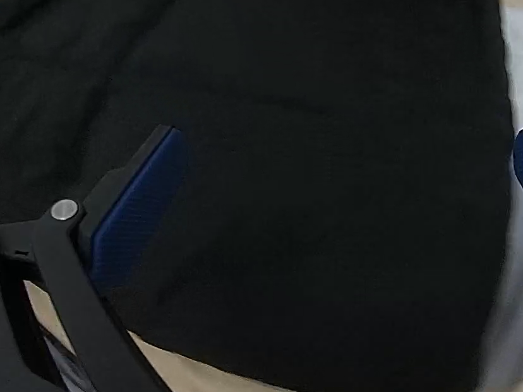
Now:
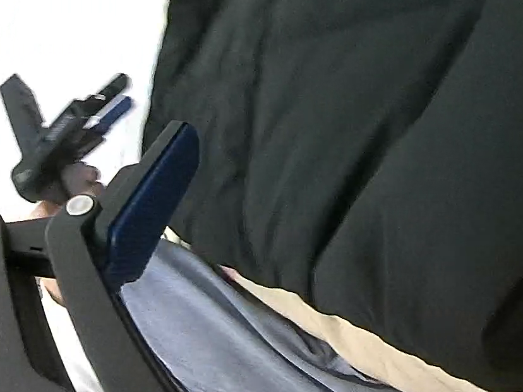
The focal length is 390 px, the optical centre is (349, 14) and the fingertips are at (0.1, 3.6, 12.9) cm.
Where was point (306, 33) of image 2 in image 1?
[183, 79]
